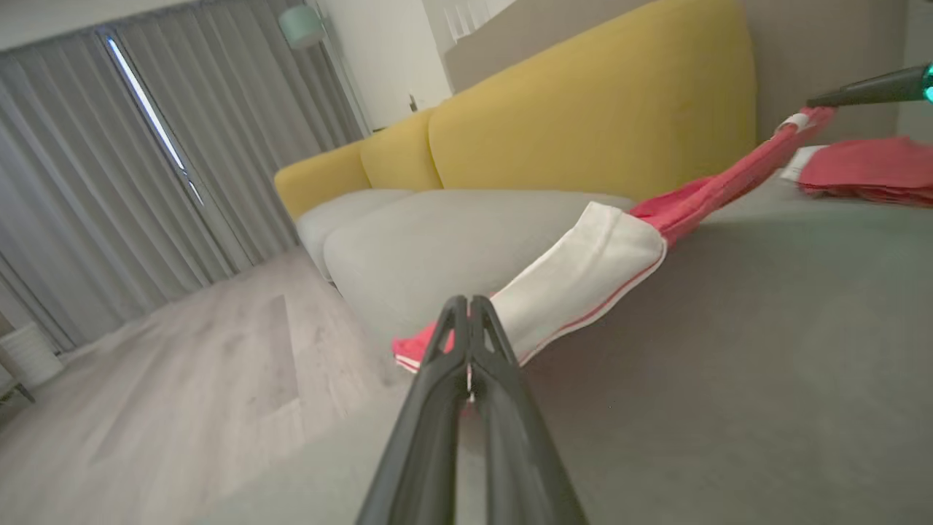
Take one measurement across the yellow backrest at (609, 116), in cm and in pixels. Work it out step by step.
Physical span ≈ 108.8 cm
Edges: (442, 183), (752, 60)
Span in the image = √((752 − 442)² + (183 − 60)²) = 334 px
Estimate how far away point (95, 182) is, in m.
2.52
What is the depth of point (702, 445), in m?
0.20
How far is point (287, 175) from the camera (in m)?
2.40
